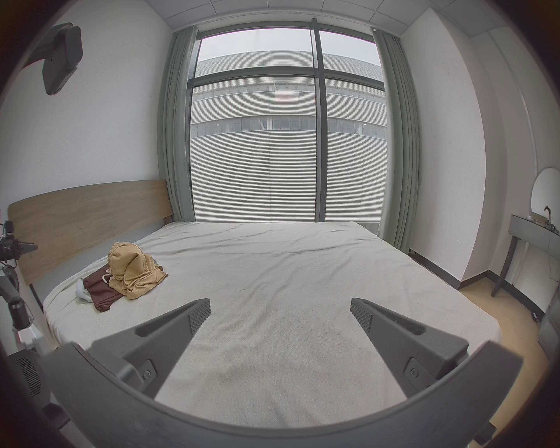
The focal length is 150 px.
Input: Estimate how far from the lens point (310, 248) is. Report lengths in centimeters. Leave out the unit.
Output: 89.8
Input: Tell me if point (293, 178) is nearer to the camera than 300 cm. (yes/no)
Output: Yes
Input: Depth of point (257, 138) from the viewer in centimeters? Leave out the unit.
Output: 142.5
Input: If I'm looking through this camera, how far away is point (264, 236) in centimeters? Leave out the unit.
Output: 111.3
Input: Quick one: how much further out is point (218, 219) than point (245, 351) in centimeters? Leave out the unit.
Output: 131.2
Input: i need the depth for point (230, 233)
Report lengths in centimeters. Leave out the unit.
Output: 116.4
